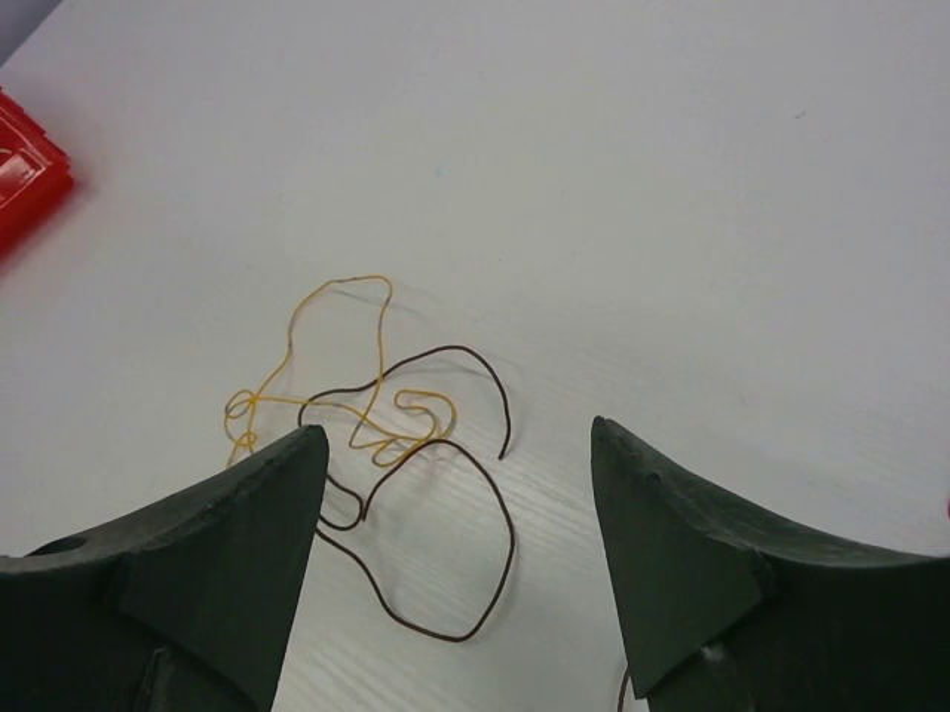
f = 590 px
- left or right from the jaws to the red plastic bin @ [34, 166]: Left.
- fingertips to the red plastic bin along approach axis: 26.6 cm.
